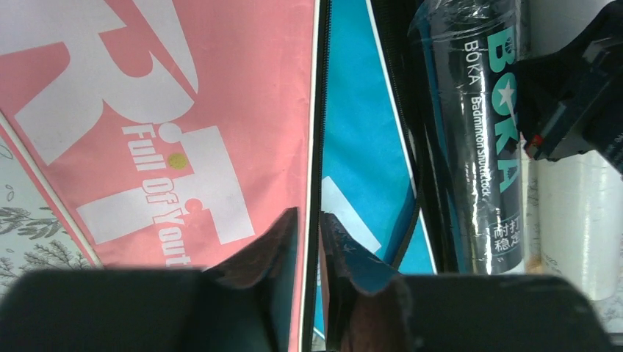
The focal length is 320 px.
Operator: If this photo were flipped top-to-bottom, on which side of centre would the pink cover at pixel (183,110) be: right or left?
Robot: Left.
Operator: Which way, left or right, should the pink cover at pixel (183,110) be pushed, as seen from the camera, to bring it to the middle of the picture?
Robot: Right.
